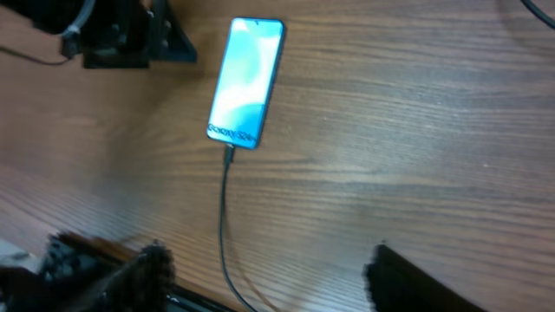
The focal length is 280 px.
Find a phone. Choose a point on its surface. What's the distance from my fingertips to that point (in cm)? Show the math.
Where the fingertips would meet: at (274, 258), depth ≈ 9.5 cm
Phone: at (257, 34), depth ≈ 34.2 cm
Forward = object depth - fingertip depth = 34.2 - 9.5 = 24.7 cm
Right of the fingertips ≈ -2.1 cm
Down from the fingertips ≈ -18.2 cm
Distance = √(forward² + right² + down²) = √(24.7² + (-2.1)² + (-18.2)²) = 30.8 cm
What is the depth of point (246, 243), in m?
0.35
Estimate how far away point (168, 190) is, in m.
0.40
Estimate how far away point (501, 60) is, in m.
0.26
